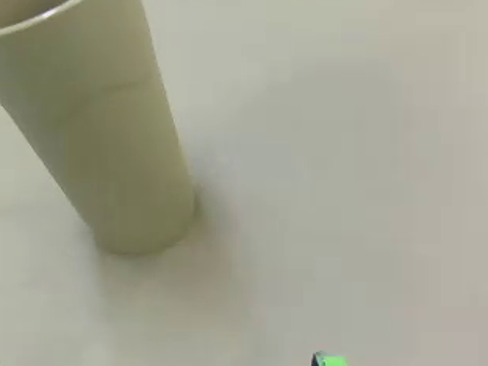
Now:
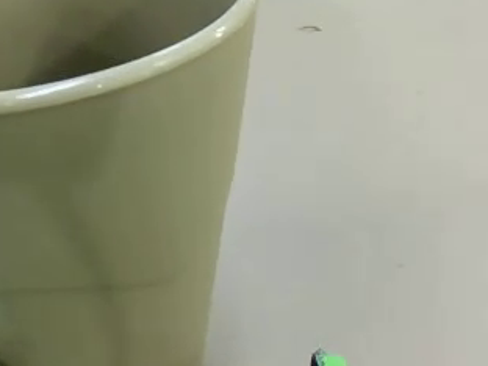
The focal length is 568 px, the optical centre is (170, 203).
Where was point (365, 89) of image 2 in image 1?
[237, 8]
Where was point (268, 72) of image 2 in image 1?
[169, 24]
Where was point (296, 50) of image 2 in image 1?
[182, 4]
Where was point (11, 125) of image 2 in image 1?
[62, 15]
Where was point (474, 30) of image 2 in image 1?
out of view
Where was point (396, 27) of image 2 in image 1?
out of view
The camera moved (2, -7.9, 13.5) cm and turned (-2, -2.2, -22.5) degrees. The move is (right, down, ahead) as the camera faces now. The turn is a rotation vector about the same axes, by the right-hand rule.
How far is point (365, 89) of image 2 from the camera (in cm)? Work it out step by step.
Same point in image 1: (237, 8)
Lens distortion: too large to triangulate
Estimated depth: about 34.1 cm
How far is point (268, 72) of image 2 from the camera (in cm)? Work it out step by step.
Same point in image 1: (169, 24)
Lens distortion: too large to triangulate
Estimated depth: about 35.6 cm
